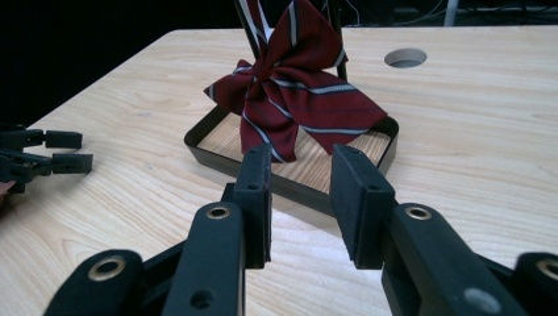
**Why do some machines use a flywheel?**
A flywheel stores rotational energy and helps keep the machine's speed steady.

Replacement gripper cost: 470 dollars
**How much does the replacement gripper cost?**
470 dollars

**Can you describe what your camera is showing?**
Two black gripper fingers point toward a dark-rimmed tray with a dark red striped bow, on a light wooden table, with part of another black gripper at the left.

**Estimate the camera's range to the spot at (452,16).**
about 1326 mm

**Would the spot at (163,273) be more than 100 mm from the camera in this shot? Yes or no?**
no

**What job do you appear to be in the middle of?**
I seem to be reaching toward a dark-rimmed tray with a striped bow on it, perhaps to grasp or move it.

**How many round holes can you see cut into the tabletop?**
I can see one round hole in the tabletop.

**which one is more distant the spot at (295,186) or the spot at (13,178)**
the spot at (13,178)

